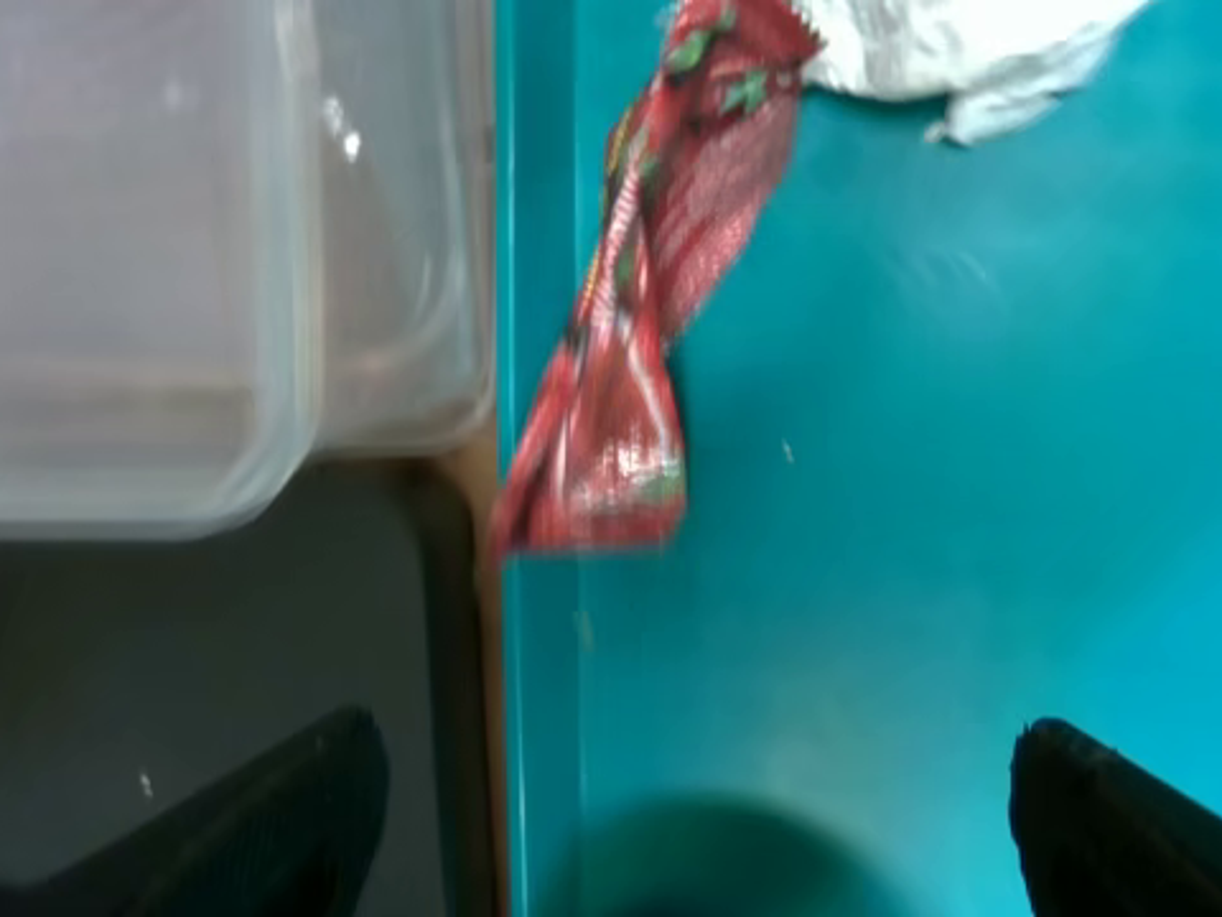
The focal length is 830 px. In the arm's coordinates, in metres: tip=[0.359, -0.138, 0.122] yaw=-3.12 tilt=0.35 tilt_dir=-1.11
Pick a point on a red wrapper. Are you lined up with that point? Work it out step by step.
Red wrapper: at (703, 136)
Going straight down, the gripper lands at: (770, 523)
Gap right in the picture ~ -0.013 m
Gap up in the picture ~ 0.088 m
Picture right, in the arm's axes = (cos(yaw), sin(yaw)) = (cos(-3.12), sin(-3.12)) = (-1.000, -0.022)
Picture up, in the arm's axes = (-sin(yaw), cos(yaw)) = (0.022, -1.000)
Move = gap right * picture right + gap up * picture up = -0.013 * (-1.000, -0.022) + 0.088 * (0.022, -1.000) = (0.015, -0.088) m
Target = tip + move = (0.359, -0.138) + (0.015, -0.088) = (0.374, -0.226) m
Length of the move = sqrt(0.015**2 + (-0.088)**2) = 0.089 m
Lined up (within 0.02 m)? 0.089 >= 0.02, so no
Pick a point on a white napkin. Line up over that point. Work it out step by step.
White napkin: at (1001, 54)
Going straight down, the gripper lands at: (770, 523)
Gap right in the picture ~ 0.047 m
Gap up in the picture ~ 0.107 m
Picture right, in the arm's axes = (cos(yaw), sin(yaw)) = (cos(-3.12), sin(-3.12)) = (-1.000, -0.022)
Picture up, in the arm's axes = (-sin(yaw), cos(yaw)) = (0.022, -1.000)
Move = gap right * picture right + gap up * picture up = 0.047 * (-1.000, -0.022) + 0.107 * (0.022, -1.000) = (-0.045, -0.108) m
Target = tip + move = (0.359, -0.138) + (-0.045, -0.108) = (0.314, -0.246) m
Length of the move = sqrt((-0.045)**2 + (-0.108)**2) = 0.117 m
Lined up to begin with (within 0.02 m)? 0.117 >= 0.02, so no
